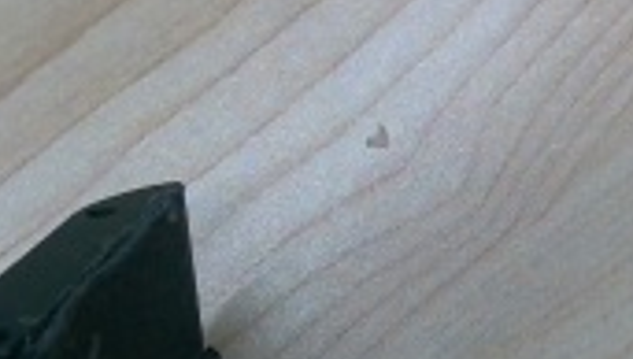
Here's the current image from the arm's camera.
Quick one: depth of point column 490, row 246?
~108 millimeters.
For this image, determine the depth of point column 497, row 216.
~110 millimeters.
Tell me how far into the scene point column 471, row 227 sits, measured from the camera.
~109 millimeters.
How far does point column 57, row 209 lie from the point of view of this shot?
~120 millimeters.
In this picture, how far from the camera is point column 508, row 283?
~105 millimeters.
How far back from the lens is point column 290, row 216?
~114 millimeters.
For this image, determine the depth of point column 79, row 5.
~138 millimeters.
